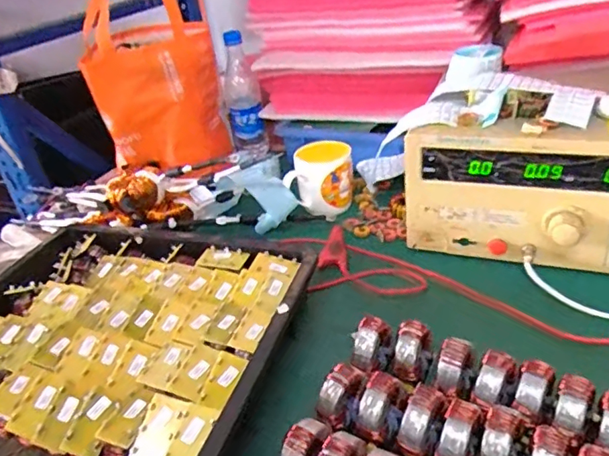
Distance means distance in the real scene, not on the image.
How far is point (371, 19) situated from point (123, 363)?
715 millimetres

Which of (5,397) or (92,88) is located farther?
(92,88)

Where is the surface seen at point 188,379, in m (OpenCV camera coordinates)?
(-0.105, 0.137, 0.480)

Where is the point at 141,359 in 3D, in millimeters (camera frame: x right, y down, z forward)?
(-155, 124, 503)

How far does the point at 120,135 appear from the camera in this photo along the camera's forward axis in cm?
89.1

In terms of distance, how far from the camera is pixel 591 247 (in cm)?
61.4

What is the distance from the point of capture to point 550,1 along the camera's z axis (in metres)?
0.764

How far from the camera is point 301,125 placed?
91.7 centimetres

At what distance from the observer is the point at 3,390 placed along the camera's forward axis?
18.95 inches

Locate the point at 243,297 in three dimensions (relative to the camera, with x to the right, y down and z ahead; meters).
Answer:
(-0.066, 0.075, 0.577)

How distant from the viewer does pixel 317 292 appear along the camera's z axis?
64.8cm

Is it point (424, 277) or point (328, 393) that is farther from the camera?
point (424, 277)

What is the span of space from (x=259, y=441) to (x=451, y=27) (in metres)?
0.743

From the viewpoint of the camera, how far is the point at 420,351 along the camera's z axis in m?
0.497

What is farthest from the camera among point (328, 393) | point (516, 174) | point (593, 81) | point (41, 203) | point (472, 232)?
point (41, 203)

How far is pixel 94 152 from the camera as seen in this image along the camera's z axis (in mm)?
1205

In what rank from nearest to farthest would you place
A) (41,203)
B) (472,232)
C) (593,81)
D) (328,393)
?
(328,393)
(472,232)
(593,81)
(41,203)

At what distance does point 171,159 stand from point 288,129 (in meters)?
0.206

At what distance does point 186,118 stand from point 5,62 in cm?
29.7

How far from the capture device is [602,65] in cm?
76.9

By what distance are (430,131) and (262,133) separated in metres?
0.463

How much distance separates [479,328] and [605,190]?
0.201 meters

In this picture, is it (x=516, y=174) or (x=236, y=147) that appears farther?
(x=236, y=147)
